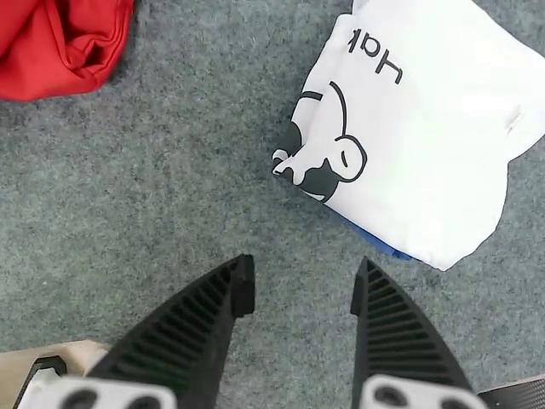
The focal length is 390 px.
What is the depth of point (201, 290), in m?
0.110
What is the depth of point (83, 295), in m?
0.249
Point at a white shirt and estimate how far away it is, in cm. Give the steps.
Location: (426, 145)
Edge pixels: (312, 66), (508, 169)
Size in the image = √((508 - 312)² + (169 - 66)²) = 221 px
Actual size ≈ 14.0 cm
Depth = focal length · actual size / size in the image = 390 · 14.0 / 221 = 24.7 cm
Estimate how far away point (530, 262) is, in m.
0.318
